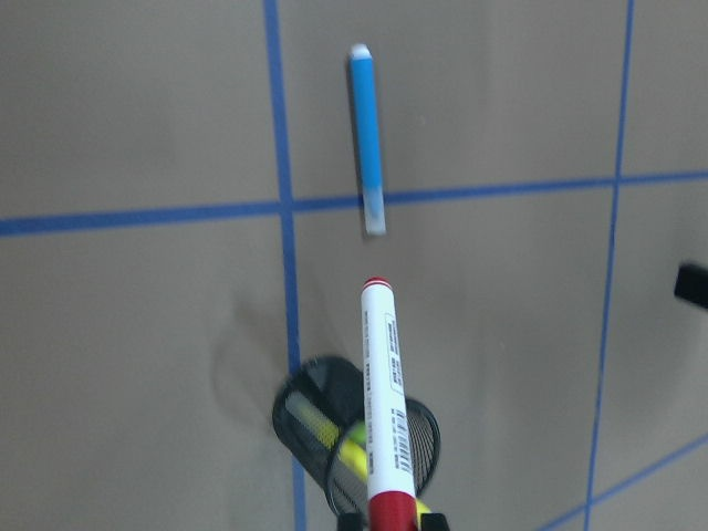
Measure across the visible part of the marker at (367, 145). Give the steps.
Real size: about 14.1 cm
Edges: (359, 43), (375, 235)
Size in pixels = sqrt((375 - 359)^2 + (235 - 43)^2) = 193 px
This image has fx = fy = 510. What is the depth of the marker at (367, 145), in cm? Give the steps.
Distance from the camera = focal length * real size / size in pixels = 510 * 14.1 / 193 = 37.3 cm
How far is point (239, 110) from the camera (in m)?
0.34
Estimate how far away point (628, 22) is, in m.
0.53
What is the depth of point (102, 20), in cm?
29.3
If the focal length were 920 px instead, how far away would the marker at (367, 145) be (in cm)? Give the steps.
Distance from the camera = focal length * real size / size in pixels = 920 * 14.1 / 193 = 67.2 cm
